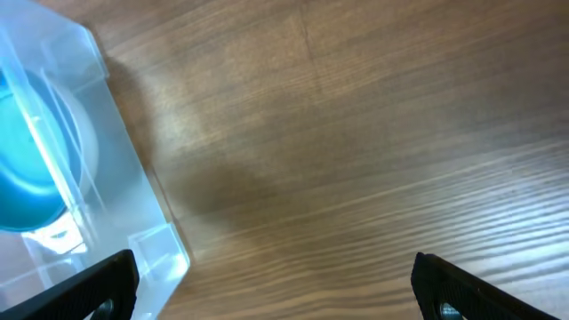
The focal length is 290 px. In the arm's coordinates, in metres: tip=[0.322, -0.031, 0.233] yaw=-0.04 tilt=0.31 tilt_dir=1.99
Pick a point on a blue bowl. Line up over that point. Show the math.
Blue bowl: at (32, 205)
Spot straight below the gripper: (312, 158)
Gap right in the image: about -0.361 m
Gap up in the image: about -0.069 m
Image right, in the arm's axes = (cos(yaw), sin(yaw)) = (cos(-0.04), sin(-0.04)) = (0.999, -0.040)
Image up, in the arm's axes = (-sin(yaw), cos(yaw)) = (0.040, 0.999)
Move = gap right * image right + gap up * image up = -0.361 * (0.999, -0.040) + (-0.069) * (0.040, 0.999) = (-0.363, -0.054) m
Goal = tip + move = (0.322, -0.031) + (-0.363, -0.054) = (-0.041, -0.085) m
Length of the move = sqrt((-0.363)^2 + (-0.054)^2) = 0.367 m
Lined up to begin with (within 0.02 m)? 0.367 >= 0.02, so no
